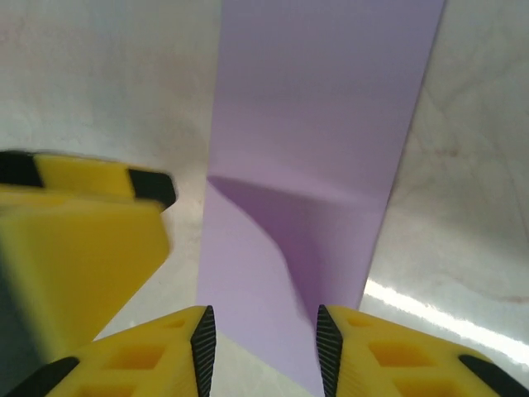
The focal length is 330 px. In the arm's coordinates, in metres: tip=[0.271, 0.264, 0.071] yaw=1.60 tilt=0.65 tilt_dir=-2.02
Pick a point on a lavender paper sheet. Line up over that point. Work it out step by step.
Lavender paper sheet: pixel (320, 76)
Spot straight below the gripper: (343, 257)
Offset right in the image ≈ -0.012 m
Offset up in the image ≈ 0.077 m
Image right, in the arm's axes = (cos(yaw), sin(yaw)) = (cos(1.60), sin(1.60)) = (-0.029, 1.000)
Image up, in the arm's axes = (-sin(yaw), cos(yaw)) = (-1.000, -0.029)
Move = offset right · image right + offset up · image up = -0.012 · (-0.029, 1.000) + 0.077 · (-1.000, -0.029) = (-0.077, -0.014) m
Target = tip + move = (0.271, 0.264) + (-0.077, -0.014) = (0.194, 0.250) m
Distance to move = √((-0.077)² + (-0.014)²) = 0.078 m
Lined up before moving (within 0.02 m)? 0.078 ≥ 0.02, so no
